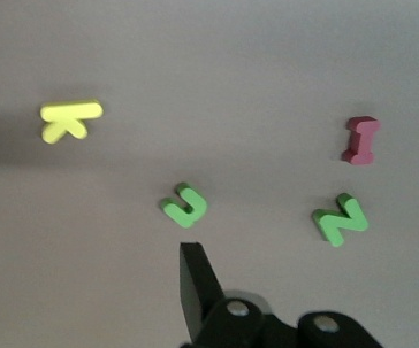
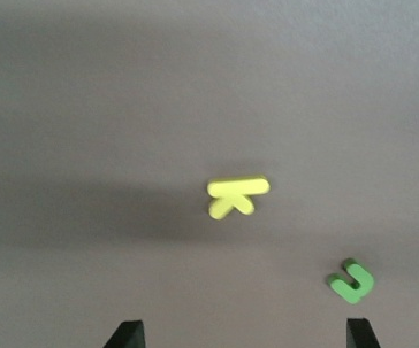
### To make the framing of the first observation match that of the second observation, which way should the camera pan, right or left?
left

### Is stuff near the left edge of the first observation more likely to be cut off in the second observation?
no

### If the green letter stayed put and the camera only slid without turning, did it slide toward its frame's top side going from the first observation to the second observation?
yes

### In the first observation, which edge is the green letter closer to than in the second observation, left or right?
left

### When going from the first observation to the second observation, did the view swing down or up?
up

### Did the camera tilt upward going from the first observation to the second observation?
yes

